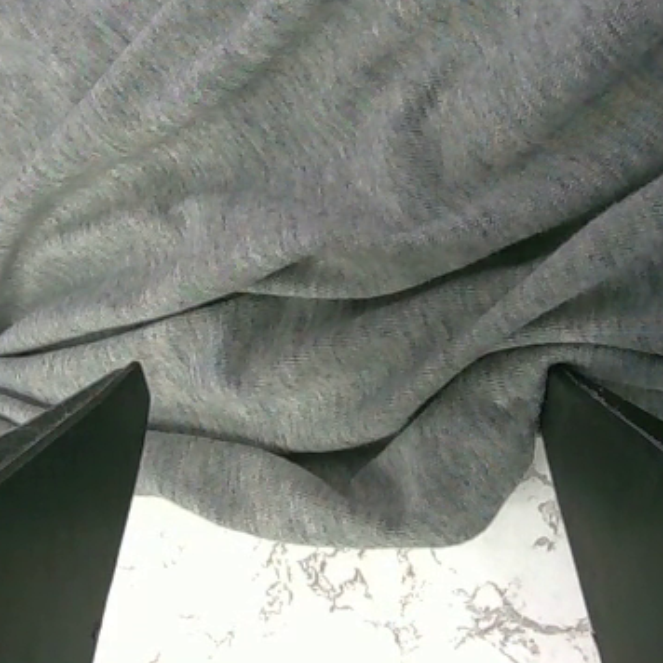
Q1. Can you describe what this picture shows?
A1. A rumpled grey cloth lies on a white marbled surface, with two dark gripper fingers reaching in from the left and right.

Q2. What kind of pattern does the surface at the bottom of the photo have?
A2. Marble-like veining

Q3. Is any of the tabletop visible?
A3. Yes, near the bottom.

Q4. In a straight line, how far is the grey cloth at (356,211) from the fingertips?
A4. Roughly 3.6 cm

